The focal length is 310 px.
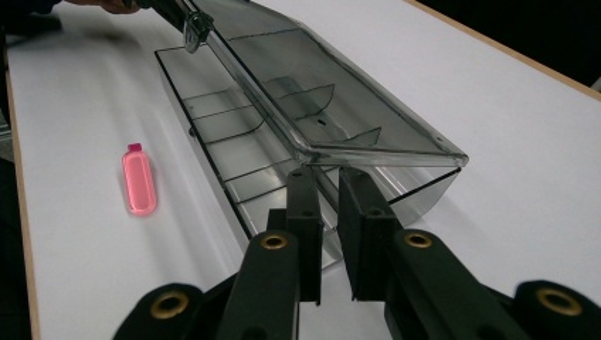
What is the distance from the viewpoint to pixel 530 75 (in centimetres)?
36.4

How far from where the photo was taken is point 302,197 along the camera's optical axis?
8.7 centimetres

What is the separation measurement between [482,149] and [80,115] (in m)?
0.32

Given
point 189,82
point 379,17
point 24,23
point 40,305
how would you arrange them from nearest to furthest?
point 40,305 → point 189,82 → point 24,23 → point 379,17

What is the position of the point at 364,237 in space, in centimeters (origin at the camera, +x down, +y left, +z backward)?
(1.7, -1.6, -7.7)

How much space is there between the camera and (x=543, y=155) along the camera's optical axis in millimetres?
264

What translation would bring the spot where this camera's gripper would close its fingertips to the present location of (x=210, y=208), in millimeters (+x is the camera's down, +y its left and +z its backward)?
(18, 64, -77)

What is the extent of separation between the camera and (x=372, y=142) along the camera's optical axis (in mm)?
216

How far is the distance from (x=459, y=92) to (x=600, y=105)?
0.533ft

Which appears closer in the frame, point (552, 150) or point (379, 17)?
point (552, 150)

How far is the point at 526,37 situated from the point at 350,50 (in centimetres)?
174.8

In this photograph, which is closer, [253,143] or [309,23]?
[253,143]

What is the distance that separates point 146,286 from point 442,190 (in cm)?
17.1

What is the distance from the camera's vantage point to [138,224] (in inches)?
6.96

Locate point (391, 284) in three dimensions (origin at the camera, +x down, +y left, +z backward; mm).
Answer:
(27, -21, -72)

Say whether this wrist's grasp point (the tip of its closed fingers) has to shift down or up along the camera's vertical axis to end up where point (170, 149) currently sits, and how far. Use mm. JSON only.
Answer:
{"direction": "up", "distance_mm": 21}

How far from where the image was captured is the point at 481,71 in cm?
35.6

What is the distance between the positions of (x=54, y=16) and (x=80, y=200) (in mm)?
267

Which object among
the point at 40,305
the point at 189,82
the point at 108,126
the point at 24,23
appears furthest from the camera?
the point at 24,23

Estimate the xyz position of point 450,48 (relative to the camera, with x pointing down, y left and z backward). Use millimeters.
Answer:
(-153, -190, -388)

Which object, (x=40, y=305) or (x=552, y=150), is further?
(x=552, y=150)

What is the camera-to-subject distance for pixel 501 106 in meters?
0.31

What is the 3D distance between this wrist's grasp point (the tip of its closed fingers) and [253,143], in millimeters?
126

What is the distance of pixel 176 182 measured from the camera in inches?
7.88

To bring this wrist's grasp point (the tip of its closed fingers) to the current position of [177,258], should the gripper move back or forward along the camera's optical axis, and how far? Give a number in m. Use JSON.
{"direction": "forward", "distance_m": 0.054}

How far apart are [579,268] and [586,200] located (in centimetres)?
7.2

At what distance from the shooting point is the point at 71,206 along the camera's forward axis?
0.589 feet
